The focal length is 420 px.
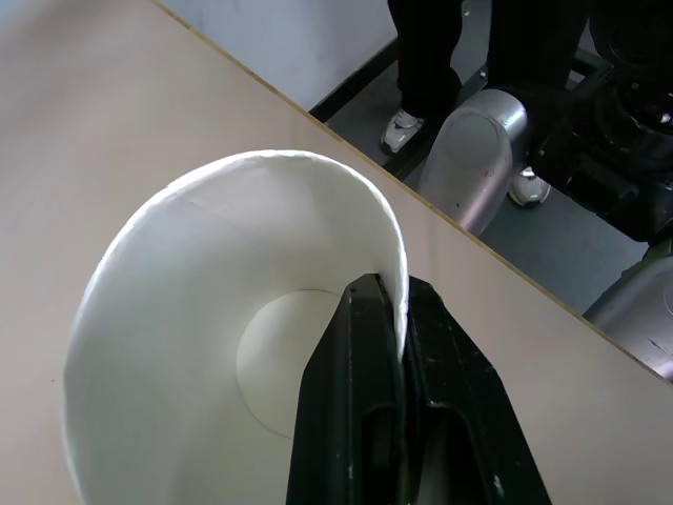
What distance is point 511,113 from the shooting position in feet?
1.204

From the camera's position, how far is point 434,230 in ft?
0.877

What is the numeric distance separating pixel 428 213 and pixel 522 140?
6.36 inches

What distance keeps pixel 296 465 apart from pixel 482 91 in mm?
416

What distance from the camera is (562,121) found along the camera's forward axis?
12.68 inches

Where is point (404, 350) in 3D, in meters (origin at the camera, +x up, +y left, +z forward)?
(-0.016, -0.011, 0.068)

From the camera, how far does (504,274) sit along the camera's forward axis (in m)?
0.251

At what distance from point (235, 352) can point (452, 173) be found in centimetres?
33.0

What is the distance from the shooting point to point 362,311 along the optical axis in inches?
2.85

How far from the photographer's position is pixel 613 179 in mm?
306

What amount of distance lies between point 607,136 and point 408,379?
1.026ft

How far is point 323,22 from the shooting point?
0.904 m

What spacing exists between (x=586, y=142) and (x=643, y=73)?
0.079 metres

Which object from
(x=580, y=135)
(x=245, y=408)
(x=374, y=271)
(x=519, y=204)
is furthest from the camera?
(x=519, y=204)

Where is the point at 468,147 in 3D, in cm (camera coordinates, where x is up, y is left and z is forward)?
(10.1, -12.3, 38.8)

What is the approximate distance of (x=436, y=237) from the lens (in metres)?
0.265

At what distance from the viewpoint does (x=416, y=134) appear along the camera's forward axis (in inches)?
41.64

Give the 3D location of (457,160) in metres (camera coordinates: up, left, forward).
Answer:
(0.091, -0.116, 0.400)

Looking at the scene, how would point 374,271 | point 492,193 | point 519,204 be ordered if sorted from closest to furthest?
point 374,271, point 492,193, point 519,204

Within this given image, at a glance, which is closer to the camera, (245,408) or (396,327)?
(396,327)

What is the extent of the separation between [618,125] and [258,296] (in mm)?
286

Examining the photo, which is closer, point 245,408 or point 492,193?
point 245,408

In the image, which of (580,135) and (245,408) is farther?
(580,135)
